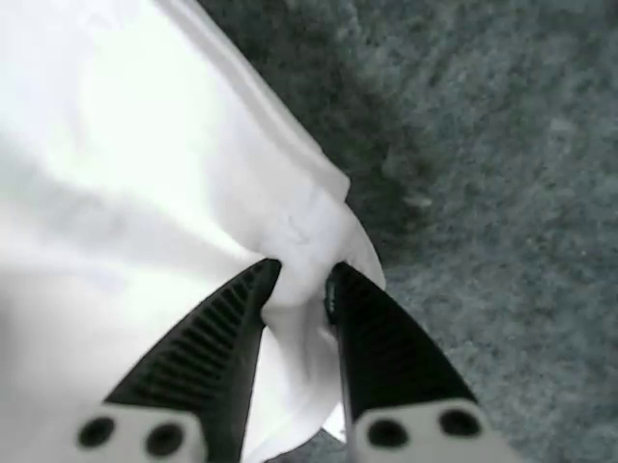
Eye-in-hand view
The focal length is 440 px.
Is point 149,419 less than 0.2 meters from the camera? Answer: Yes.
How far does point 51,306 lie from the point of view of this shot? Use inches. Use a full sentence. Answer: From where the picture was taken, point 51,306 is about 6 inches away.
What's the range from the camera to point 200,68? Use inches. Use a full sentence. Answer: The z-distance from the camera to point 200,68 is 4 inches.
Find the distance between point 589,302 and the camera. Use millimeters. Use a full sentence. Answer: Relative to the camera, point 589,302 sits at a depth of 110 millimeters.
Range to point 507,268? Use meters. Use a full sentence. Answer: The z-distance from the camera to point 507,268 is 0.11 meters.
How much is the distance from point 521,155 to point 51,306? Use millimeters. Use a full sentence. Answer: The distance of point 521,155 from point 51,306 is about 155 millimeters.
